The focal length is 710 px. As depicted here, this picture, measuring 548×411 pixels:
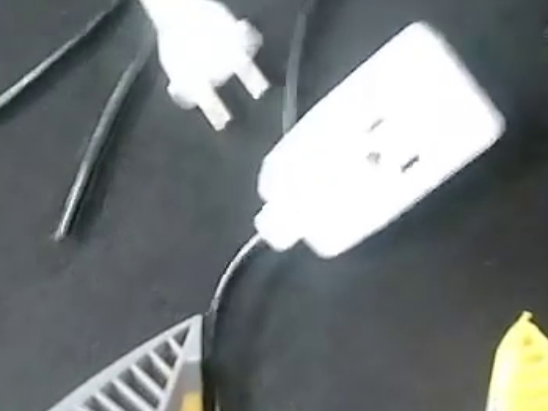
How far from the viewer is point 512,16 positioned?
180 millimetres

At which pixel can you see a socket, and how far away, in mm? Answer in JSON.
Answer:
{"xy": [388, 149], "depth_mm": 161}

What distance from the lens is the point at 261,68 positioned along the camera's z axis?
19.9 centimetres

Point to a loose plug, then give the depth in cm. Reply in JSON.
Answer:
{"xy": [197, 47], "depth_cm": 19.0}

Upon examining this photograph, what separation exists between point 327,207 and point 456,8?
62 millimetres

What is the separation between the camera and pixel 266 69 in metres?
0.198

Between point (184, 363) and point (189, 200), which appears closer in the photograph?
point (184, 363)

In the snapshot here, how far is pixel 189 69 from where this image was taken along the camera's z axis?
19.1 cm

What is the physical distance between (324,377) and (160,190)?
0.070 metres

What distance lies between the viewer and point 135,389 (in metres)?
0.107

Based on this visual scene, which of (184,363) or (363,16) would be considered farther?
(363,16)

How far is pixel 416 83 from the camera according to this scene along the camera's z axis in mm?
159

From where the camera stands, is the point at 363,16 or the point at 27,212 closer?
the point at 363,16

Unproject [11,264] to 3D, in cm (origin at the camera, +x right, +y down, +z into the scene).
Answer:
(-8.1, 1.8, 21.7)

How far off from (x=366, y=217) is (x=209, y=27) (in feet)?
0.221

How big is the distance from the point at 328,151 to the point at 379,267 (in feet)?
0.115

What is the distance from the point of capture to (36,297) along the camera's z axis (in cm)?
21.3

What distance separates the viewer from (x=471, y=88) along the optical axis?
0.158m

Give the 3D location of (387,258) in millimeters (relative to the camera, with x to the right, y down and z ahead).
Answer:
(29, 13, 182)
